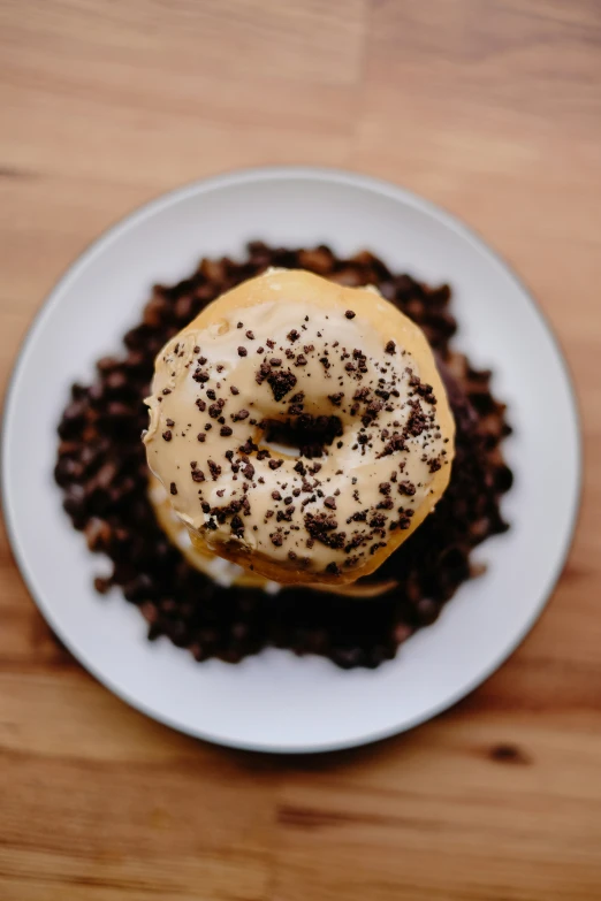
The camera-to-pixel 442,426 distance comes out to 316 millimeters.
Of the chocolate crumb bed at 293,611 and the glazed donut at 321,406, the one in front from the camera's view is the glazed donut.
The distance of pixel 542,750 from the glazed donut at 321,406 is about 159 millimeters.
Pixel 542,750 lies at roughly 382 millimeters from the camera.
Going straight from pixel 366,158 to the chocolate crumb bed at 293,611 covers 162 millimeters.
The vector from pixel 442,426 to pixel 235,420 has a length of 61 millimeters.
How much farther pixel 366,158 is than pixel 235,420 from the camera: 81 millimeters.
